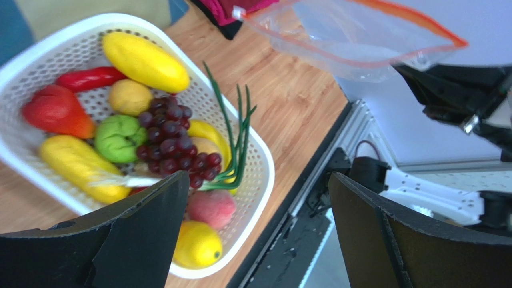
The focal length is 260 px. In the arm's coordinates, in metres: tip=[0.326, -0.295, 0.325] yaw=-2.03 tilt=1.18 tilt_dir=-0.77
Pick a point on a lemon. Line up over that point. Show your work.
Lemon: pixel (198, 251)
Spot straight below the gripper: (135, 190)
Error right in the image ≈ 0.056 m
Error up in the image ≈ -0.075 m
Image right, in the arm's axes = (cos(yaw), sin(yaw)) = (cos(-2.03), sin(-2.03)) = (-0.443, -0.896)
Image up, in the arm's axes = (-sin(yaw), cos(yaw)) = (0.896, -0.443)
Move = error right · image right + error up · image up = 0.056 · (-0.443, -0.896) + (-0.075) · (0.896, -0.443) = (-0.092, -0.017) m
Goal = tip + move = (0.326, -0.295) + (-0.092, -0.017) = (0.234, -0.312) m
Length of the move = √((-0.092)² + (-0.017)²) = 0.094 m
Already lined up (within 0.02 m)? 0.094 ≥ 0.02, so no
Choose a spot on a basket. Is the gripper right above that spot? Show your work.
Basket: pixel (70, 51)
Spot straight below the gripper: (135, 190)
Error right in the image ≈ -0.106 m
Error up in the image ≈ 0.161 m
Image right, in the arm's axes = (cos(yaw), sin(yaw)) = (cos(-2.03), sin(-2.03)) = (-0.443, -0.896)
Image up, in the arm's axes = (-sin(yaw), cos(yaw)) = (0.896, -0.443)
Move = error right · image right + error up · image up = -0.106 · (-0.443, -0.896) + 0.161 · (0.896, -0.443) = (0.191, 0.024) m
Goal = tip + move = (0.326, -0.295) + (0.191, 0.024) = (0.517, -0.271) m
Length of the move = √(0.191² + 0.024²) = 0.193 m
Lined up (within 0.02 m)? 0.193 ≥ 0.02, so no
